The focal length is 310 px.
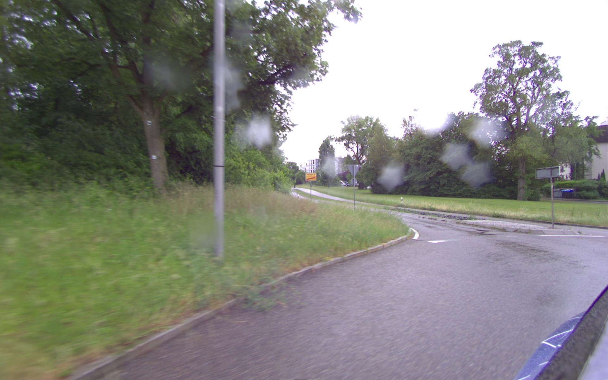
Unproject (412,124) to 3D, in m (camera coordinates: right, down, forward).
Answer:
(22.74, -11.92, 63.30)

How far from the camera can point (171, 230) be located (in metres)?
5.49

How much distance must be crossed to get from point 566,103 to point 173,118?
4941 cm

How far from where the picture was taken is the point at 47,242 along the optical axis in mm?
4120

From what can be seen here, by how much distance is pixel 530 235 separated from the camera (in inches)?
457

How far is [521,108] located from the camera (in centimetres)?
4400

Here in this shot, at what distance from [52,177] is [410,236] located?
11.9 m

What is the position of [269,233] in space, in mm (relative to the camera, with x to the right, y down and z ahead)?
(-651, 949, 6599)

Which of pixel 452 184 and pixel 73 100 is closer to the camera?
pixel 73 100

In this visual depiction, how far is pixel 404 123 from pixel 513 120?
22546 millimetres

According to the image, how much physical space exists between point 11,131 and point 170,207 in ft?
36.5

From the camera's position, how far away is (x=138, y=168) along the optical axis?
47.2 feet

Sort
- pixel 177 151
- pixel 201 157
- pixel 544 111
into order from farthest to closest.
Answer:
pixel 544 111, pixel 201 157, pixel 177 151

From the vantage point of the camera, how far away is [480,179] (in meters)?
50.8

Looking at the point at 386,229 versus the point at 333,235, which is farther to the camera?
the point at 386,229

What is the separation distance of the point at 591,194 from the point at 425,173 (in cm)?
2667

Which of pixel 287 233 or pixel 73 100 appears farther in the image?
pixel 73 100

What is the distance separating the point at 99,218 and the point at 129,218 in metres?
0.57

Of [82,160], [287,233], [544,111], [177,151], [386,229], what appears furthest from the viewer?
[544,111]

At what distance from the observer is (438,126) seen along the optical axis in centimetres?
5601

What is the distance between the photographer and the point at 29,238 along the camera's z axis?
421 centimetres

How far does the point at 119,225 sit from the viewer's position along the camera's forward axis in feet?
17.4

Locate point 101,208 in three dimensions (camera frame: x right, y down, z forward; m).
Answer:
(-4.20, 0.46, 6.64)
